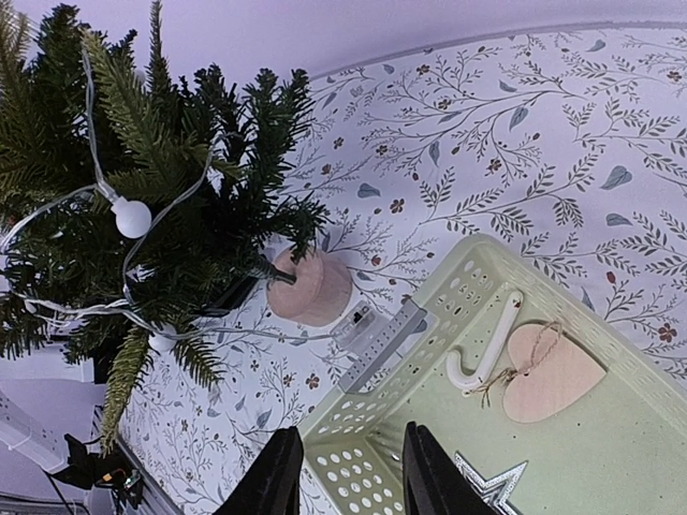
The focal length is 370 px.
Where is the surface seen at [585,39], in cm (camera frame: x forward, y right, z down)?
(29.2, 26.4, -23.8)

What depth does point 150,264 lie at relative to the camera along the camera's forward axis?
19.6cm

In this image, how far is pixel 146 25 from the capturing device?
49.7cm

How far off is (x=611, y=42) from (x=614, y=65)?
0.127ft

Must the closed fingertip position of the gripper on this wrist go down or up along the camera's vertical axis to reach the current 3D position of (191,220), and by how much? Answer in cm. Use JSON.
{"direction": "up", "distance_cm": 7.3}

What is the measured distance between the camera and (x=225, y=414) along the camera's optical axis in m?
0.419

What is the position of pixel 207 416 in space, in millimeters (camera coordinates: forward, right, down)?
(439, -186, 218)

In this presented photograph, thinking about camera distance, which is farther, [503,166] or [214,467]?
[214,467]

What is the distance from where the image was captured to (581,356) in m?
0.220

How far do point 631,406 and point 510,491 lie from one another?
0.364ft

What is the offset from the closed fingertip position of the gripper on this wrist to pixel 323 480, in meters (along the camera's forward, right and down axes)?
(0.136, -0.017, 0.109)

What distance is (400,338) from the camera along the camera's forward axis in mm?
239

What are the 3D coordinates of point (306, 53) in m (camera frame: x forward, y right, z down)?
(0.525, -0.062, -0.326)

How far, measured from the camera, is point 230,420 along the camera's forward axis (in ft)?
1.355

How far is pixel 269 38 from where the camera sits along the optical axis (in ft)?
1.656

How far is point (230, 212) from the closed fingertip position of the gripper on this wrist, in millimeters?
170

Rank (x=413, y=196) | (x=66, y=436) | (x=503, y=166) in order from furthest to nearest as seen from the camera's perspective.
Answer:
1. (x=66, y=436)
2. (x=413, y=196)
3. (x=503, y=166)

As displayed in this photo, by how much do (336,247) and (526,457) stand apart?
281mm

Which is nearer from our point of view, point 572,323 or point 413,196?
point 572,323

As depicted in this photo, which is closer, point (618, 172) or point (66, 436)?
point (618, 172)

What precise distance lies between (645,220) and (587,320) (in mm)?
133

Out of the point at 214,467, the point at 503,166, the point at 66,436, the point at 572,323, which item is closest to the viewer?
the point at 572,323

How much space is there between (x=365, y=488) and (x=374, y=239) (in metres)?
0.237

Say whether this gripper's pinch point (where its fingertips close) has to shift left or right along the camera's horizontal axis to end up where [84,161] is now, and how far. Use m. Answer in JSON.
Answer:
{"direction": "left", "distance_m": 0.150}

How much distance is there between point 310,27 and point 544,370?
521mm

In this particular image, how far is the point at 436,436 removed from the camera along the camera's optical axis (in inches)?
10.64

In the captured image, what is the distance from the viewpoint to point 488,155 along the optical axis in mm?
327
